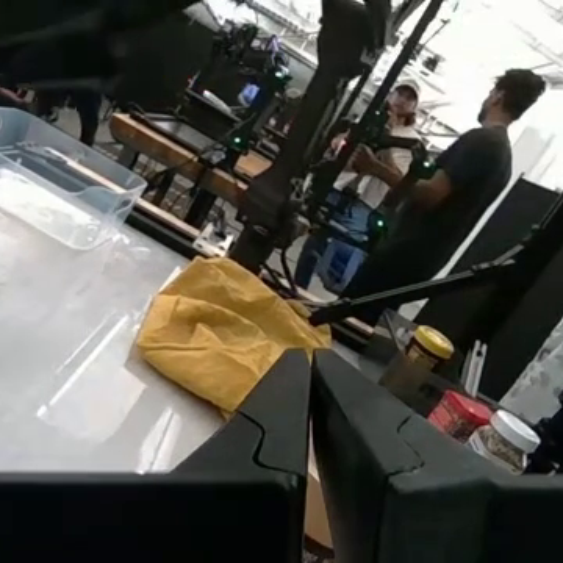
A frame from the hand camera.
Operator: Need depth of the white lid near (x=510, y=427) from the camera. Give it in millimeters. Roughly is fine.
Robot: 468
Operator: The white lid near (x=510, y=427), relative to the gripper: left side or right side?
Robot: right
